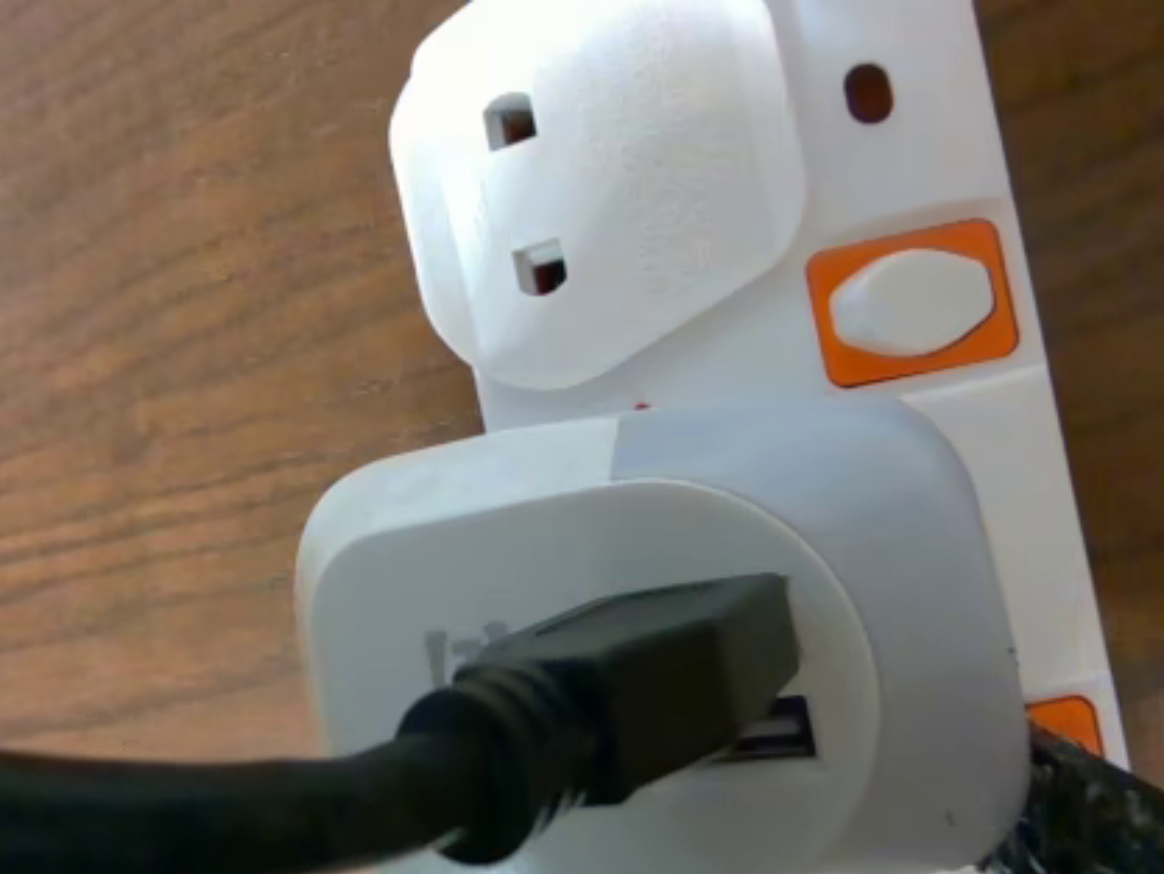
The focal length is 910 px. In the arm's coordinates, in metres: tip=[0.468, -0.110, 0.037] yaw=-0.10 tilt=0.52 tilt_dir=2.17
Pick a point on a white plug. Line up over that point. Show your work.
White plug: pixel (492, 529)
Spot straight below the gripper: (522, 831)
Gap right in the picture ≈ 0.002 m
Gap up in the picture ≈ 0.032 m
Picture right, in the arm's axes = (cos(yaw), sin(yaw)) = (cos(-0.10), sin(-0.10)) = (0.995, -0.100)
Picture up, in the arm's axes = (-sin(yaw), cos(yaw)) = (0.100, 0.995)
Move = gap right × picture right + gap up × picture up = 0.002 × (0.995, -0.100) + 0.032 × (0.100, 0.995) = (0.005, 0.032) m
Target = tip + move = (0.468, -0.110) + (0.005, 0.032) = (0.473, -0.078) m
Length of the move = √(0.005² + 0.032²) = 0.032 m
Already lined up (within 0.02 m)? 0.032 ≥ 0.02, so no
